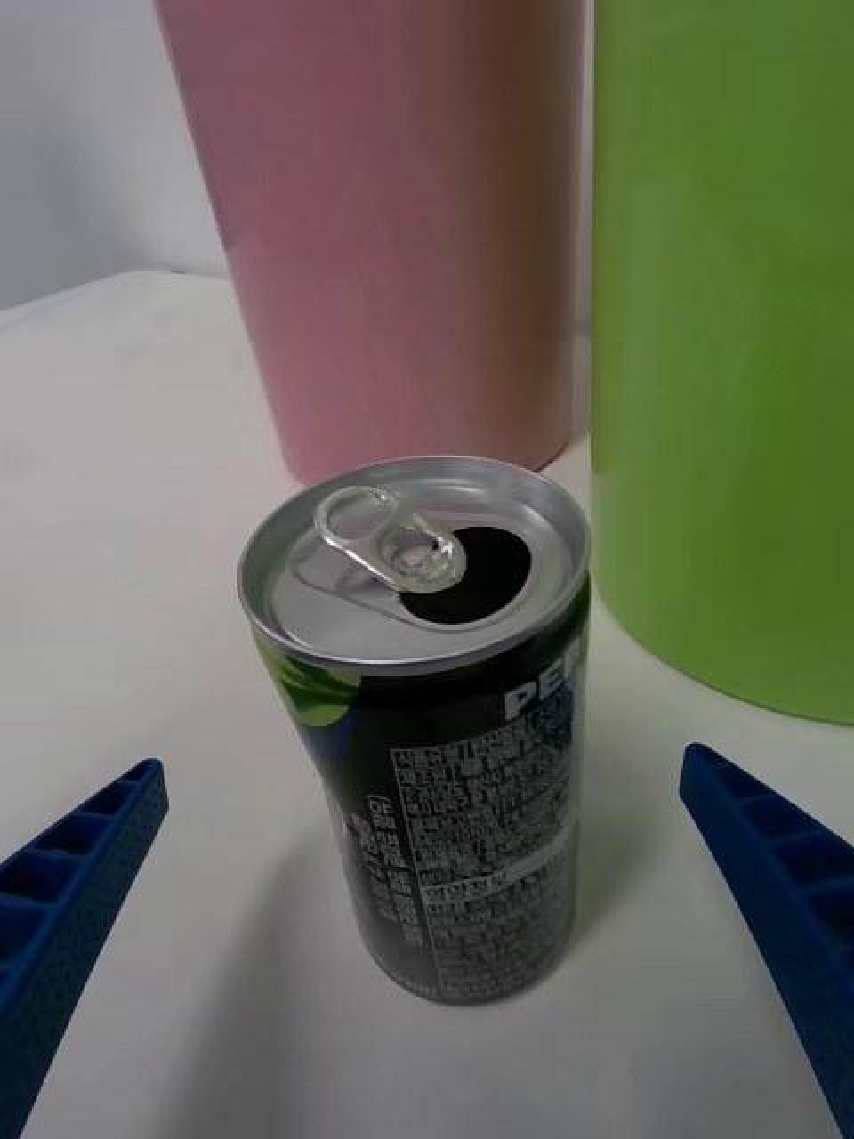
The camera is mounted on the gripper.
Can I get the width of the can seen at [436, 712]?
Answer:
That'd be about 4.4 cm.
